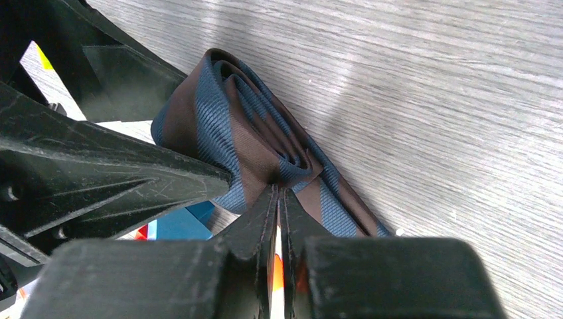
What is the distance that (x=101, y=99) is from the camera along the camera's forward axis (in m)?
0.16

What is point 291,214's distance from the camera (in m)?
0.10

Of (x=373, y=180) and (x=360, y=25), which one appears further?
(x=373, y=180)

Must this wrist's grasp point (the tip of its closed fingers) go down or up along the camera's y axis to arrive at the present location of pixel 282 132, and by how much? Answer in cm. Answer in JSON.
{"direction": "up", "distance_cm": 3.1}

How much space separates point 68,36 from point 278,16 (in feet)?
0.33

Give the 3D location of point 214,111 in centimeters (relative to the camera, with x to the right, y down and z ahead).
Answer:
(-3.1, -2.2, 13.0)

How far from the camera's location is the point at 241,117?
0.436ft

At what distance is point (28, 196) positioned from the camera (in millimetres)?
107

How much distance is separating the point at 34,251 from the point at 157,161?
5.9 centimetres

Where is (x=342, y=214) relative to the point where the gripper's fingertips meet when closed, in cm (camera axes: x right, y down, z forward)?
(3.5, 1.3, 0.8)

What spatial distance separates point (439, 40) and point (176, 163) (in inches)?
4.83

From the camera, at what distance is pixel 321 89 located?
0.15m

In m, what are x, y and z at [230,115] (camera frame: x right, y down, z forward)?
(-0.024, -0.020, 0.129)

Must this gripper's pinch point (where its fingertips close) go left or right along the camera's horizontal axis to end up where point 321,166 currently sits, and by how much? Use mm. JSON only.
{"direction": "right", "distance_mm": 24}

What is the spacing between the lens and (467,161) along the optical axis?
132mm

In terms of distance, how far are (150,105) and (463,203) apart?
17.5 centimetres

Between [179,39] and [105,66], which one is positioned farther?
[179,39]

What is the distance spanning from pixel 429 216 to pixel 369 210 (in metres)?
0.03

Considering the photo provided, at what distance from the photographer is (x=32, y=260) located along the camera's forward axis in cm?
11.6

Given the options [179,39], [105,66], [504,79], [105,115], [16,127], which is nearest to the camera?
[16,127]

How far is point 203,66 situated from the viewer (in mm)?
132

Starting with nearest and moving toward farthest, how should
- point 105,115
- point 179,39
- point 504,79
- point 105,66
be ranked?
point 504,79, point 105,66, point 105,115, point 179,39

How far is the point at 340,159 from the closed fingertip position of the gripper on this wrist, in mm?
41

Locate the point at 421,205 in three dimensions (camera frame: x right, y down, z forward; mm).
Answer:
(72, 23, 148)

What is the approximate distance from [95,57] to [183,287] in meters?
0.15

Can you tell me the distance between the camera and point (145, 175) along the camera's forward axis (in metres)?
0.11
